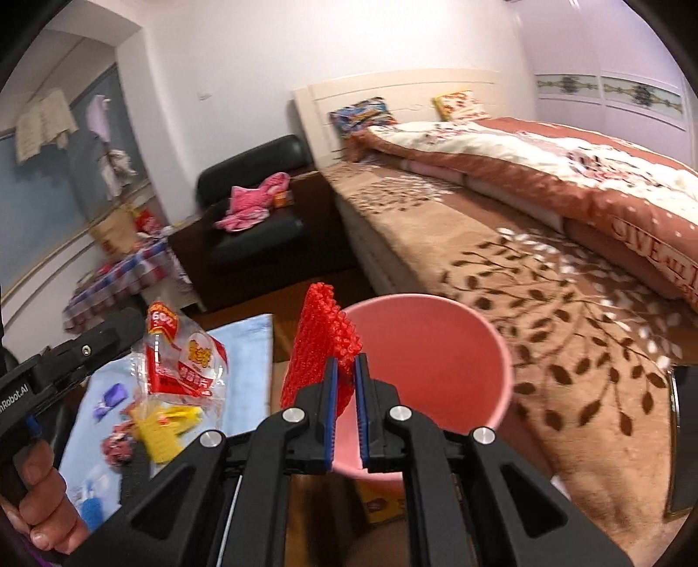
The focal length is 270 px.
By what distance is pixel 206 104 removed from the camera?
1.356 metres

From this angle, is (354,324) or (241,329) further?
(241,329)

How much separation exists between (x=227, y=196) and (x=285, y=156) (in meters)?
0.462

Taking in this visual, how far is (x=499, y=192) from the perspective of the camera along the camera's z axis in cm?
47.1

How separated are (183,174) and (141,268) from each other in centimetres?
77.8

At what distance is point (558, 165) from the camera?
310mm

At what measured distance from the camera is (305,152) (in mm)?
1595

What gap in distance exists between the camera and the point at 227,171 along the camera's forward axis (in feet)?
4.994

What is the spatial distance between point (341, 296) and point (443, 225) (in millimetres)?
824

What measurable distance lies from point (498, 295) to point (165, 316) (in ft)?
1.124

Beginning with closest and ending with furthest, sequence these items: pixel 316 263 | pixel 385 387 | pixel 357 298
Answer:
1. pixel 385 387
2. pixel 357 298
3. pixel 316 263

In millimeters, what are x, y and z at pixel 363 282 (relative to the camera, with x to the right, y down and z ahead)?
(79, -69, 1309)

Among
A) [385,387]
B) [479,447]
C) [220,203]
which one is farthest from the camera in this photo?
[220,203]

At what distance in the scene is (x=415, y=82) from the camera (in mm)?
1426

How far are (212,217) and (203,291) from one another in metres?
0.459

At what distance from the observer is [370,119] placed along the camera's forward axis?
142.7 cm

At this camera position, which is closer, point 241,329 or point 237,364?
point 237,364

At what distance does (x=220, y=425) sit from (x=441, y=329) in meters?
0.297

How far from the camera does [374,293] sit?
3.975 ft

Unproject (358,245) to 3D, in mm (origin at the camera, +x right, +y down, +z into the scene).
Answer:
(46, -215, 1114)

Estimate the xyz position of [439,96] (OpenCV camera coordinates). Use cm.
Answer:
(67.7, -147.5, 148.3)

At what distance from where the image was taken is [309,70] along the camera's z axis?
1.359m

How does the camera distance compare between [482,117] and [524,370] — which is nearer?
[524,370]
